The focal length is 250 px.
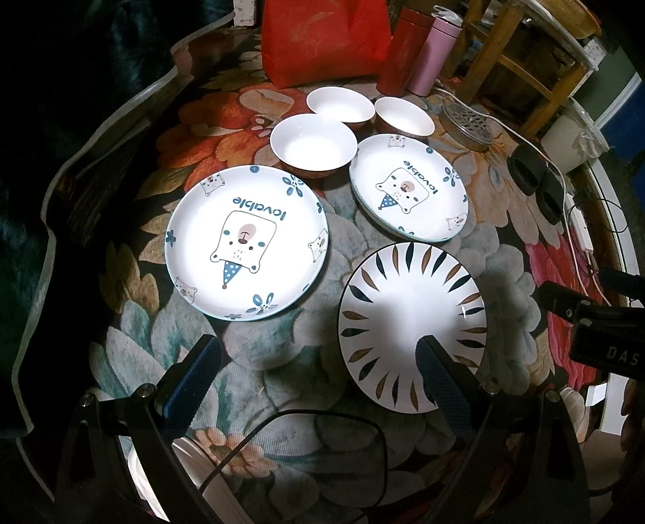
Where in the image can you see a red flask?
(403, 53)

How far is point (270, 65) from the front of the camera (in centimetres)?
34.9

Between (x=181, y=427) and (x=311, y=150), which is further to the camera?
(x=311, y=150)

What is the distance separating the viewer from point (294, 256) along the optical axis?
0.925ft

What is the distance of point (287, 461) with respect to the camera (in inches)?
8.35

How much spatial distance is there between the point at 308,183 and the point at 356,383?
0.257 meters

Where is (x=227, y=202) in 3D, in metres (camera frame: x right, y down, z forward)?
(-0.119, -0.084, 0.292)

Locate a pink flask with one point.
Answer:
[431, 57]

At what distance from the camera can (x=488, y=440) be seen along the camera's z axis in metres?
0.043

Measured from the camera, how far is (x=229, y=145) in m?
0.334

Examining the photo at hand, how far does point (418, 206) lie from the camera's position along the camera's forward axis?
0.331m

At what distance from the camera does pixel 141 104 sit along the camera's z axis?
0.297 meters

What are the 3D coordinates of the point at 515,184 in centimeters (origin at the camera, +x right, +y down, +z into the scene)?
(44.7, -19.4, 41.5)

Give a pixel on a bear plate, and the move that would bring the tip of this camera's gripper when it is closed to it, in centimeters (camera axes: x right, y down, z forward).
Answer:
(247,241), offset (-8.6, -6.7, 15.0)

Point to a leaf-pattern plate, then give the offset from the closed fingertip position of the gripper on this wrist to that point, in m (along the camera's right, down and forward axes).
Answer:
(411, 327), offset (0.110, 0.036, 0.150)

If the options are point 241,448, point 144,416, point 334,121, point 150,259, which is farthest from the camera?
point 334,121

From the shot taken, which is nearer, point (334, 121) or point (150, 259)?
point (150, 259)

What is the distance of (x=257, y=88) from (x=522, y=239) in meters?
0.606

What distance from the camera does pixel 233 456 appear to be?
20.5 cm

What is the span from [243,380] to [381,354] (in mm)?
155

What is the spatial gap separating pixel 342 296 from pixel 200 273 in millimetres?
161

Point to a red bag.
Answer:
(323, 40)
